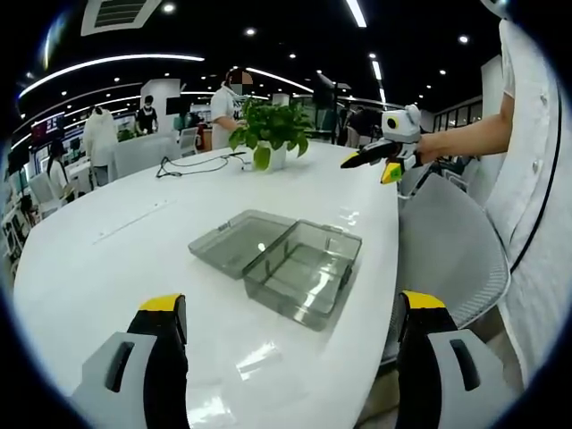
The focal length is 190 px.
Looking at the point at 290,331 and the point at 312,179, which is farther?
the point at 312,179

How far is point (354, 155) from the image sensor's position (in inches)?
14.30

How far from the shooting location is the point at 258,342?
0.564 feet

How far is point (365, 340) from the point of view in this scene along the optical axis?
17.4 centimetres

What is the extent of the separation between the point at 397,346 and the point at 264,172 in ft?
2.286

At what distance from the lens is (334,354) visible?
16.1cm

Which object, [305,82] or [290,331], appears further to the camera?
[305,82]

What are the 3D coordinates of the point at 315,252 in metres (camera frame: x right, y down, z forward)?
(0.045, 0.067, 0.320)

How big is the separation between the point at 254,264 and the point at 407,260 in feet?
0.915

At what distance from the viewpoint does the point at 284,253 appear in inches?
11.78

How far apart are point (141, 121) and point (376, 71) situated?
18.008ft

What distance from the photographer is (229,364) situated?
0.142 metres

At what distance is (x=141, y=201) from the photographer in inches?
18.03

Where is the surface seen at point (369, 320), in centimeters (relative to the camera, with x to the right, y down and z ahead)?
(10.3, 13.8, 20.0)

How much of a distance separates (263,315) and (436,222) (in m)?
0.351

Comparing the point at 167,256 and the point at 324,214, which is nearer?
the point at 167,256

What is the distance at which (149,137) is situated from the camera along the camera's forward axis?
0.852 m

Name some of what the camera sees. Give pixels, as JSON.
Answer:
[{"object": "white short-sleeved shirt", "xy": [528, 178]}]
